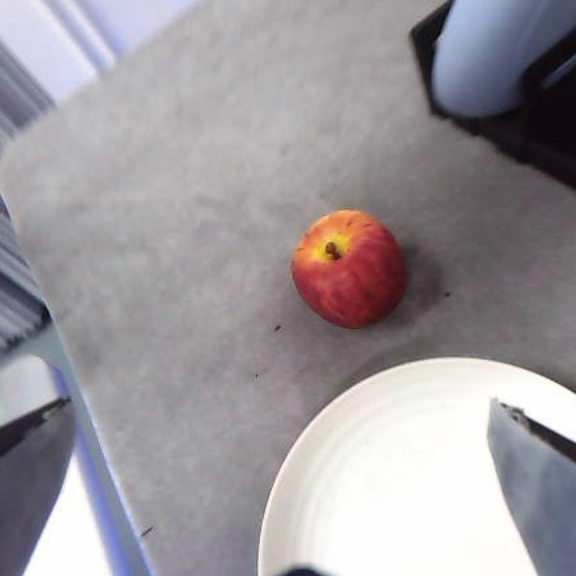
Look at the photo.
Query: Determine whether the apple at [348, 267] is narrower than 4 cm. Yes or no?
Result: no
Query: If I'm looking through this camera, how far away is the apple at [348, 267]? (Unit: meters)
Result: I'd estimate 0.359 m.
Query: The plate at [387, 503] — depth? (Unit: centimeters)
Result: That's 33.7 cm.
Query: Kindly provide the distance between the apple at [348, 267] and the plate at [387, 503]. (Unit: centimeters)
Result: It's about 13.7 cm.
